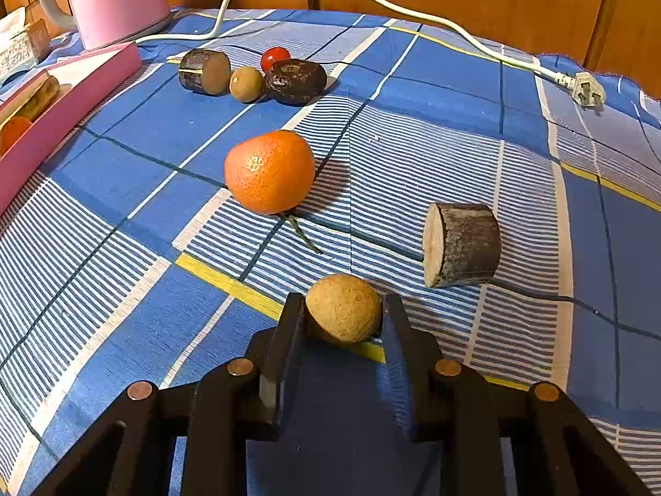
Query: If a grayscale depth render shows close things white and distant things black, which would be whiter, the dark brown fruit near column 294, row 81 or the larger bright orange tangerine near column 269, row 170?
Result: The larger bright orange tangerine
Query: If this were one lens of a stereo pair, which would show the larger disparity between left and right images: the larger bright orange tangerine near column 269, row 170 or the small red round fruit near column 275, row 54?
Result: The larger bright orange tangerine
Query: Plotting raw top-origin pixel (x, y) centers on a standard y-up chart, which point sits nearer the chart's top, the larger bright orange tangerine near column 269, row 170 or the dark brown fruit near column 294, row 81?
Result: The larger bright orange tangerine
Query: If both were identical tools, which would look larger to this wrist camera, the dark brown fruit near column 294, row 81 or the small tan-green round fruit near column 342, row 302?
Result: The small tan-green round fruit
